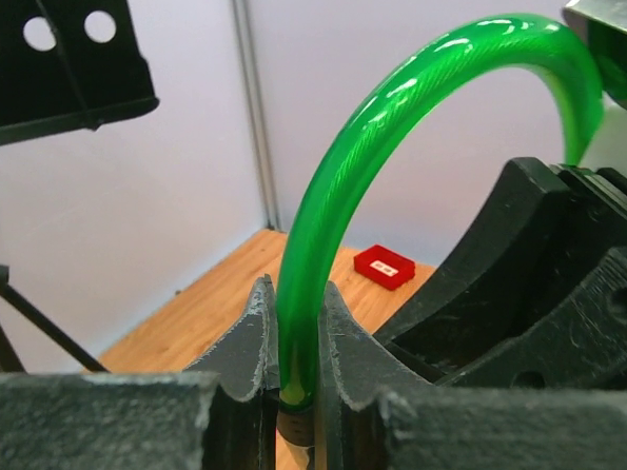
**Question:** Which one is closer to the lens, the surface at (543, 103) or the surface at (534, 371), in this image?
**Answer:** The surface at (534, 371)

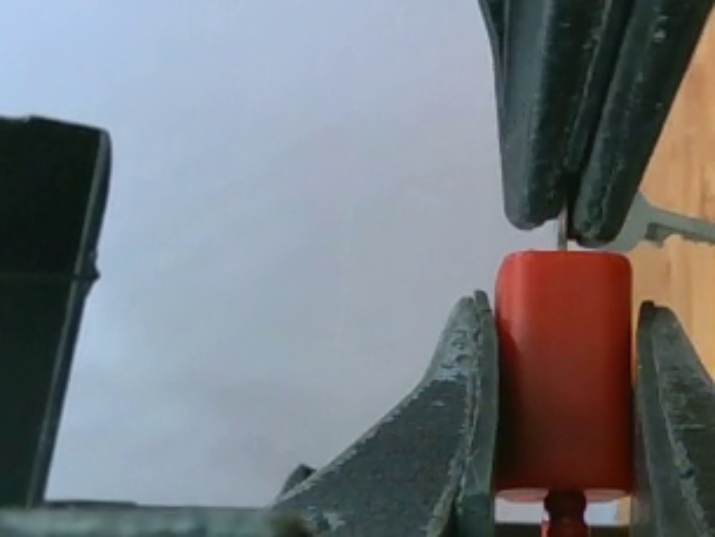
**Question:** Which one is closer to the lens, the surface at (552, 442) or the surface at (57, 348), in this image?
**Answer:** The surface at (552, 442)

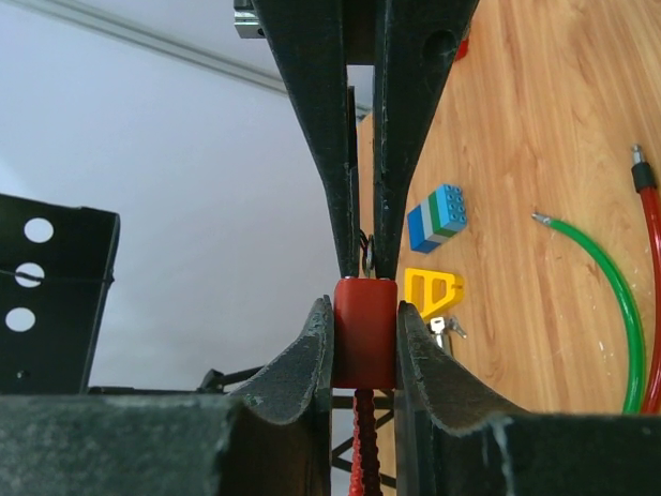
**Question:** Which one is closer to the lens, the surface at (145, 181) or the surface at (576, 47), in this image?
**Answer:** The surface at (576, 47)

